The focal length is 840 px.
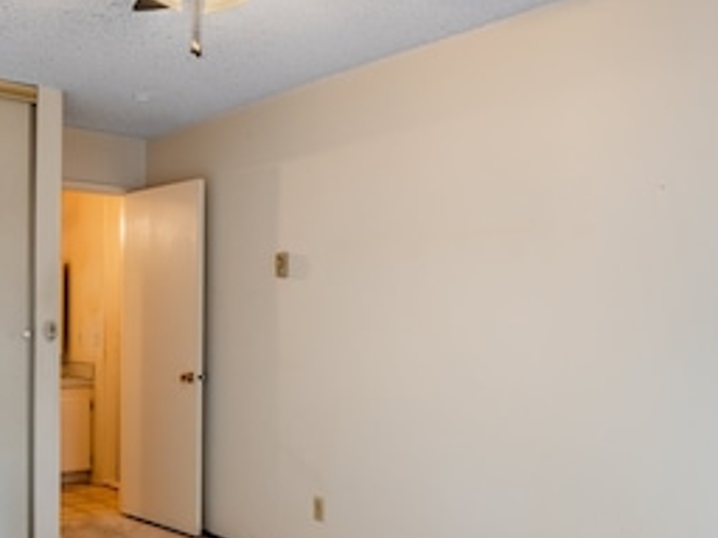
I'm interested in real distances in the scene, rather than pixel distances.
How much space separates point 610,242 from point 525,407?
68 centimetres

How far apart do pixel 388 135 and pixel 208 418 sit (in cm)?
191

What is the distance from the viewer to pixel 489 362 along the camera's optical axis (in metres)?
3.40

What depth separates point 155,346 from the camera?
489 cm

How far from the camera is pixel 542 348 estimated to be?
3247mm

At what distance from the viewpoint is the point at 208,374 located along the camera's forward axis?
15.3 feet

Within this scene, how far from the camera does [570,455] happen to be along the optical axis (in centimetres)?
314

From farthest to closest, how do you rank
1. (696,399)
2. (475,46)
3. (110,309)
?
(110,309) → (475,46) → (696,399)

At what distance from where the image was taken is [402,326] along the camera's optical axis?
3711 mm

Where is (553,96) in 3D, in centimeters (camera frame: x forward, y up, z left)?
(327, 62, -68)

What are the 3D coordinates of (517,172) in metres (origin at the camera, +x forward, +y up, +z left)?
(3.37, 0.36, -0.57)

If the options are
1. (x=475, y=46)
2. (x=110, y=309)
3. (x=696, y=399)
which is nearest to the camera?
(x=696, y=399)

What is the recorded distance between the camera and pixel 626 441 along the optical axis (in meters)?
3.01

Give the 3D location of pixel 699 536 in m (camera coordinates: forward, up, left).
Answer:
(2.83, -0.86, -1.05)

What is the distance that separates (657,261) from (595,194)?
12.9 inches

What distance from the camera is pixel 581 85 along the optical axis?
10.5 feet

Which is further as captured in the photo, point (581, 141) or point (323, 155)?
point (323, 155)

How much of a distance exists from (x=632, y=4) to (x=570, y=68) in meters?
0.27

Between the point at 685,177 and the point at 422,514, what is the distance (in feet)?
5.44

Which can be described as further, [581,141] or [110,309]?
[110,309]

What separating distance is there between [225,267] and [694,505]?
103 inches

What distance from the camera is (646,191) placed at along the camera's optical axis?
3.03 meters
